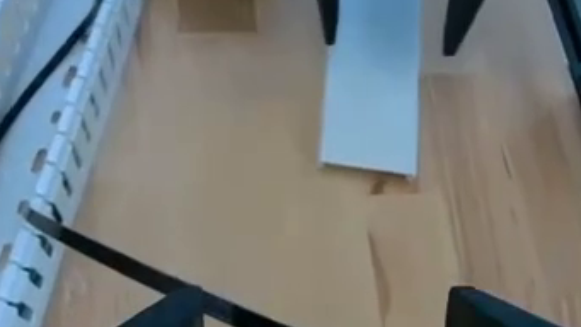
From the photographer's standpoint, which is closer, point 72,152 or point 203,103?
point 72,152

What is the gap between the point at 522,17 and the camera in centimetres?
35.8

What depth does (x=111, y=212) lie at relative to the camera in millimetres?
258

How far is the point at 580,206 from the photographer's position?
302 mm

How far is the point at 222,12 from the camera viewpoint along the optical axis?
1.058 ft

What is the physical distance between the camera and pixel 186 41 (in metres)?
0.309

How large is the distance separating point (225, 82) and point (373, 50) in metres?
0.086

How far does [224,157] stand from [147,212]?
48 mm

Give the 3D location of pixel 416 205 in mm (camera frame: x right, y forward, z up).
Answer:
(64, 286, -22)

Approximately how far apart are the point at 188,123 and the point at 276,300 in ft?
0.335

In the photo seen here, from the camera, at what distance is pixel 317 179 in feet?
0.930

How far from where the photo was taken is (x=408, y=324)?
257mm

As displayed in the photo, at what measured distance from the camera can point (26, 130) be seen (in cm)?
27.0

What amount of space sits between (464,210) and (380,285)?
0.207 ft

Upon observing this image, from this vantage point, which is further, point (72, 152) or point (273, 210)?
point (273, 210)

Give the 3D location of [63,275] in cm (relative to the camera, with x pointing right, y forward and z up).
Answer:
(-10.3, 24.1, -5.0)
